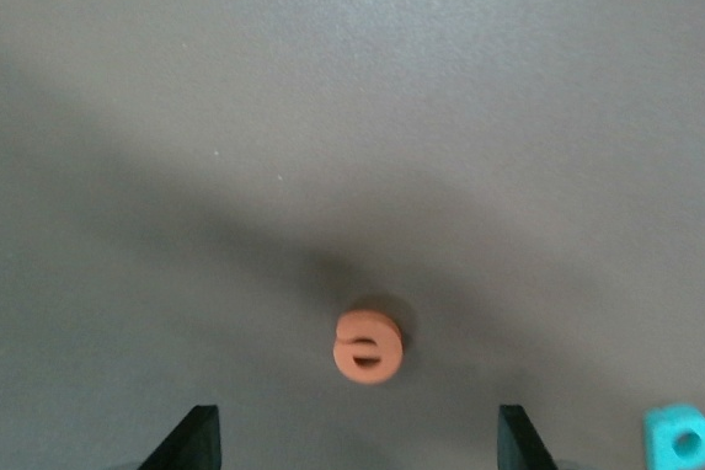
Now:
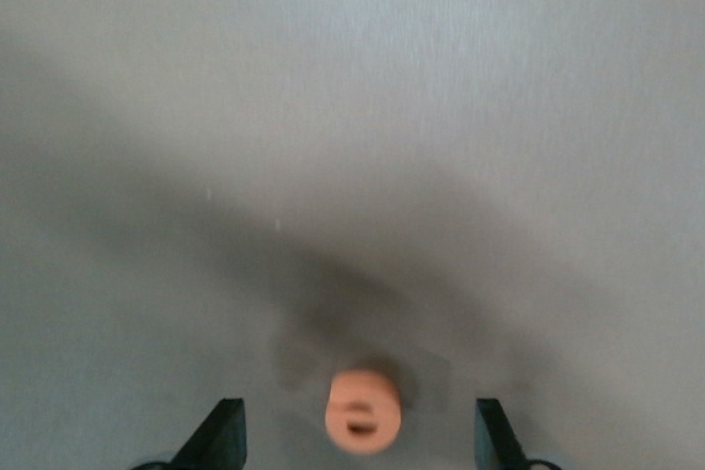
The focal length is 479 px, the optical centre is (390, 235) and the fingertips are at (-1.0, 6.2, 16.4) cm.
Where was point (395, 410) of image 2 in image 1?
[397, 344]
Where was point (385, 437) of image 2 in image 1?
[389, 368]
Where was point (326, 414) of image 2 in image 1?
[334, 347]
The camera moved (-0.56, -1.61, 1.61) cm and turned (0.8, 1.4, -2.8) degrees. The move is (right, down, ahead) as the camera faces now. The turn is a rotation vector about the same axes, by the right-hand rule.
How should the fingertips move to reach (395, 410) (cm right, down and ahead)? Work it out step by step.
Same point in image 1: (397, 344)
Lens distortion: small
Without the rotation = (397, 344) rotated by (-0.8, -1.4, 2.8) degrees = (380, 351)
Disparity in y = 351 - 410 = -59 px
Pixels from centre = 351 - 235 = 116 px
Depth = (focal length * move down - pixels from centre * move ahead) / disparity = (479 * (-1.61) - 116 * 1.61) / (-59) = (-771.19 - 186.76) / (-59) = -957.95 / (-59) = 16.2 cm
Right of the camera = (x - centre x) * depth / focal length = (395 - 390) * 16.2 / 479 = 0.2 cm
Down from the camera = (y - centre y) * depth / focal length = (410 - 235) * 16.2 / 479 = 5.9 cm
Offset = (right, down, depth) - fingertips = (0.2, 5.9, 16.2) - (-1.0, 6.2, 16.4) = (1.2, -0.3, -0.2) cm
Is that point where the fingertips would close? yes
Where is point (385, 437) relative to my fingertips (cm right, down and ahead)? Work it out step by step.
Same point in image 1: (389, 368)
Lens distortion: small
Without the rotation = (389, 368) rotated by (-0.8, -1.4, 2.8) degrees = (371, 375)
Disparity in y = 375 - 437 = -62 px
Pixels from centre = 375 - 235 = 140 px
Depth = (focal length * move down - pixels from centre * move ahead) / disparity = (479 * (-1.61) - 140 * 1.61) / (-62) = (-771.19 - 225.4) / (-62) = -996.59 / (-62) = 16.1 cm
Right of the camera = (x - centre x) * depth / focal length = (385 - 390) * 16.1 / 479 = -0.2 cm
Down from the camera = (y - centre y) * depth / focal length = (437 - 235) * 16.1 / 479 = 6.8 cm
Offset = (right, down, depth) - fingertips = (-0.2, 6.8, 16.1) - (-1.0, 6.2, 16.4) = (0.8, 0.6, -0.3) cm
Is that point where the fingertips would close? yes
